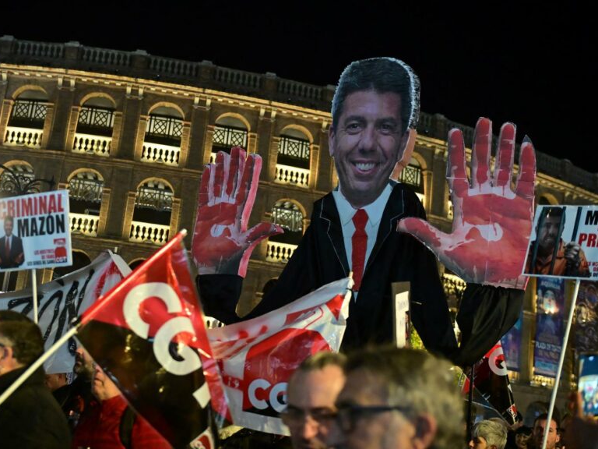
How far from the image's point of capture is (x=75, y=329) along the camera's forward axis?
3296 millimetres

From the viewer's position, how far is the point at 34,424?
9.89 ft

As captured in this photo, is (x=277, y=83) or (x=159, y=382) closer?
(x=159, y=382)

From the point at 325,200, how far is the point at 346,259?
1.91 feet

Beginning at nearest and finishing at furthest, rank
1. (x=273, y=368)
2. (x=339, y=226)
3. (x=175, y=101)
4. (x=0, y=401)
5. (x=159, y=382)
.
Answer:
(x=0, y=401), (x=159, y=382), (x=273, y=368), (x=339, y=226), (x=175, y=101)

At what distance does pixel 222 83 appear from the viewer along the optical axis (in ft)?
89.1

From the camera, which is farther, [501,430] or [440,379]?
[501,430]

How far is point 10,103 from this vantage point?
85.7 ft

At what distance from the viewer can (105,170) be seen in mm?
25935

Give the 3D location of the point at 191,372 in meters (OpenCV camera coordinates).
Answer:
(-0.52, 0.72, 3.59)

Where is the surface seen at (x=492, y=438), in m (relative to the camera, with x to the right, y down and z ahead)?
(1.52, 1.68, 5.97)

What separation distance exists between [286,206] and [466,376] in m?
19.5

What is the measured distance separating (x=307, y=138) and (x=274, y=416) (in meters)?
23.9

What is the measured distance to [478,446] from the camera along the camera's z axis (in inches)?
233

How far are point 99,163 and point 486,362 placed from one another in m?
19.8

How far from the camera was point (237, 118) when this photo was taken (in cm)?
2757

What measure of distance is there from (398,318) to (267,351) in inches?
34.6

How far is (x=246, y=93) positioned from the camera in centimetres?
2703

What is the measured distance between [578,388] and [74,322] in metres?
2.16

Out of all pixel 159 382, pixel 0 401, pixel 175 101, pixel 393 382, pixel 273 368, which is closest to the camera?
pixel 393 382

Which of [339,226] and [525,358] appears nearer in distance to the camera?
[339,226]

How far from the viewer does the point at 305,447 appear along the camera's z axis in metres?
2.55

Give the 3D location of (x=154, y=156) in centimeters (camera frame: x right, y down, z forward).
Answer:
(-521, -246, 2674)
